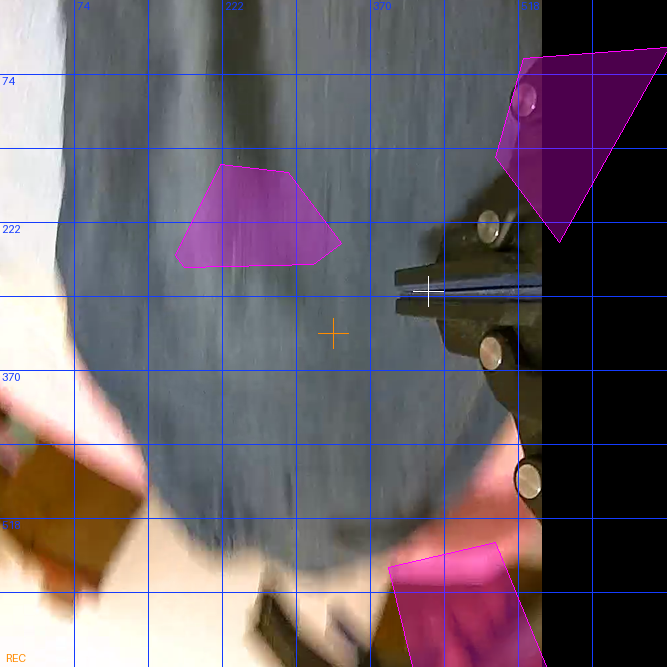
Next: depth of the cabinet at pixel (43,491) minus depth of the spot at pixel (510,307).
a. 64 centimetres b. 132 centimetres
b.
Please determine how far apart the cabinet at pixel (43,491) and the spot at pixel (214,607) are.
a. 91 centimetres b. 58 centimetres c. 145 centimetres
a.
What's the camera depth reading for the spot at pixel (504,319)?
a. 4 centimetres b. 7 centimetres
b.
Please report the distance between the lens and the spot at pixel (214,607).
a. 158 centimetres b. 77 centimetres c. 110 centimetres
a.
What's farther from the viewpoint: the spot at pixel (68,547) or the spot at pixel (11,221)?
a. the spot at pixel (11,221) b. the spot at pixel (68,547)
b.
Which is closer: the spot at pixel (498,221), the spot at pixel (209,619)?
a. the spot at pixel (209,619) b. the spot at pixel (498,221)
b.
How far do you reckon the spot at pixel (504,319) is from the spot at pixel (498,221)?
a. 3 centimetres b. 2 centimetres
b.
